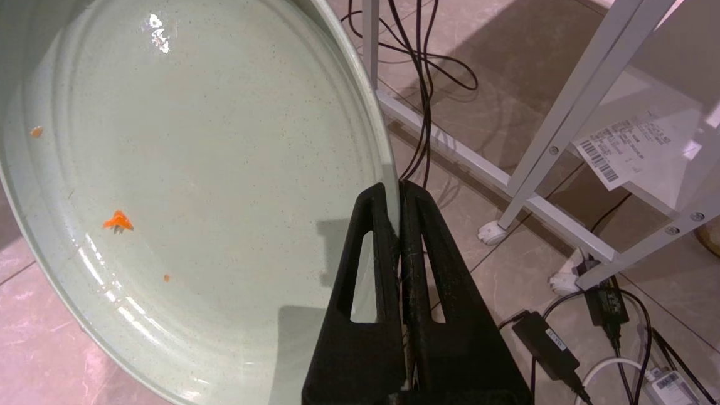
Question: Which would the camera see as farther away: the dish at (196, 173) or the point at (324, 94)?
Answer: the dish at (196, 173)

Question: Give the depth of the point at (32, 302) relative to the camera.
Answer: 0.788 m

Question: Checking: how far is the point at (631, 200) from my camera right now?
Answer: 0.877 m

Question: Which has more distance from the camera: the point at (493, 27) or the point at (700, 256)?
Answer: the point at (493, 27)

Question: Give the 3D distance separating the dish at (196, 173) and the point at (32, 302).
Answer: 0.861 m

Question: Which has more distance from the camera: the point at (640, 349) or the point at (140, 212)?
Answer: the point at (640, 349)

Question: Let me check the distance from the point at (640, 349) to the point at (140, 212).
Answer: 0.872 m

